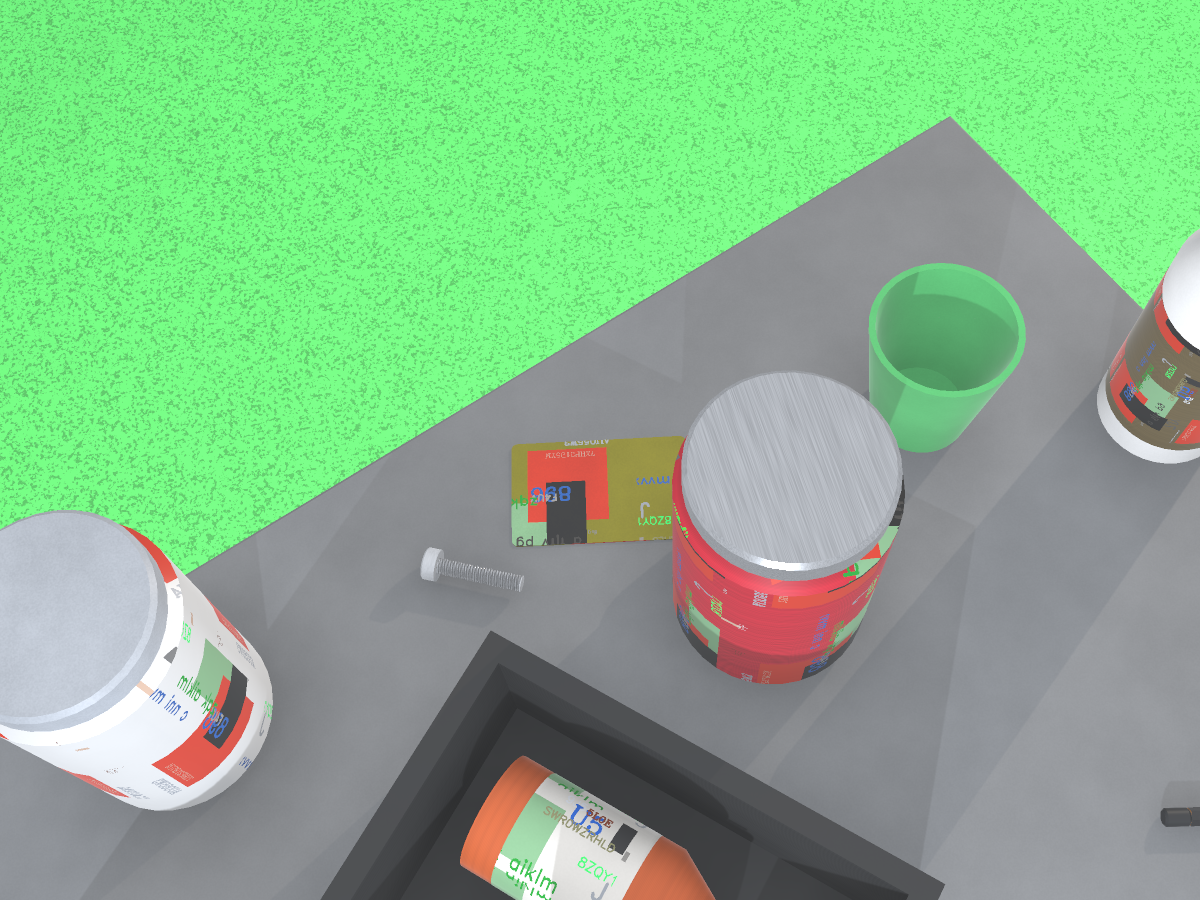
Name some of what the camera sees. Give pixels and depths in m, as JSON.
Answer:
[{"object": "jar", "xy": [123, 664], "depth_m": 0.480}, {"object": "card", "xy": [593, 491], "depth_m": 0.662}]

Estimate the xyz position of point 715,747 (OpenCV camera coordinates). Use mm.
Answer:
(51, 132, 608)

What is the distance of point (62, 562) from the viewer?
49.8 centimetres

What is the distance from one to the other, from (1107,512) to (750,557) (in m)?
0.242

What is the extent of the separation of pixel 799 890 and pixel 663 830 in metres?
0.062

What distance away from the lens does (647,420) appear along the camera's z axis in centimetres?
67.8

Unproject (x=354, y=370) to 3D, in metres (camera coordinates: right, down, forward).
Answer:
(-0.303, -0.098, 1.690)

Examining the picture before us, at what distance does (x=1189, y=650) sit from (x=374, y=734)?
369mm

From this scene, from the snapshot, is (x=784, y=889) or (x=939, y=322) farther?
(x=939, y=322)

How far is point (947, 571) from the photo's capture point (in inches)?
25.07

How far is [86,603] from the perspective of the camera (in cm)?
49.0

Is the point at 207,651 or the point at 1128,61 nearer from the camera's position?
the point at 207,651

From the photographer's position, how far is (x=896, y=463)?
1.648 ft

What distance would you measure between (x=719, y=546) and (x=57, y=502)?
133.1 cm

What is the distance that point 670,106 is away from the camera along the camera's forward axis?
1838mm

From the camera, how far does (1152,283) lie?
1.686m

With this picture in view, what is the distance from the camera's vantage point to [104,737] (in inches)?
19.48

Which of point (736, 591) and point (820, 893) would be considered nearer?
point (736, 591)
